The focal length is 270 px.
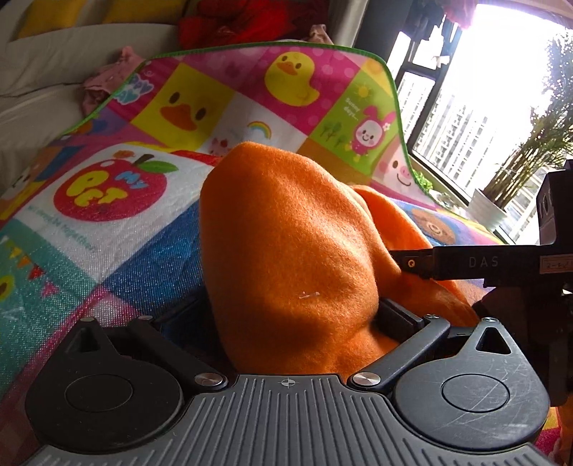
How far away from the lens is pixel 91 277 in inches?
5.82

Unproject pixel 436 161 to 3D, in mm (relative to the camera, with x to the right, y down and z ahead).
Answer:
(1588, -798, 2438)

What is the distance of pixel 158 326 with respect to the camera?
0.302 feet

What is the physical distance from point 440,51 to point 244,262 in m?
3.174

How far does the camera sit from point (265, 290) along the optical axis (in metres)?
0.109

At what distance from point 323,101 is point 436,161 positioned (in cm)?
250.2

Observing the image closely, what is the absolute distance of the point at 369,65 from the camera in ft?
1.580

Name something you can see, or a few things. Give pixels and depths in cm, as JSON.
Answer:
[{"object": "cartoon play mat", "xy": [107, 229], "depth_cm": 18.5}, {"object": "orange fleece garment", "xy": [293, 251], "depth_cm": 11.5}]

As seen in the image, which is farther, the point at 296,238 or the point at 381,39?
the point at 381,39

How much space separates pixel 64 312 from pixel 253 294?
130 mm

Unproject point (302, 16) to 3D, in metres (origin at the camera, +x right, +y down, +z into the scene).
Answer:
(0.058, -0.836, 0.759)

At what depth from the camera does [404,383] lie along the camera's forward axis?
0.190 feet

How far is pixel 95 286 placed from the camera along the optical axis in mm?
145

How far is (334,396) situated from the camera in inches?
2.21

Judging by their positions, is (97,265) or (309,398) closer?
(309,398)

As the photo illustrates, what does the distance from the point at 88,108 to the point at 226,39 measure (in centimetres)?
51.3

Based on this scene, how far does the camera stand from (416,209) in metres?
0.385
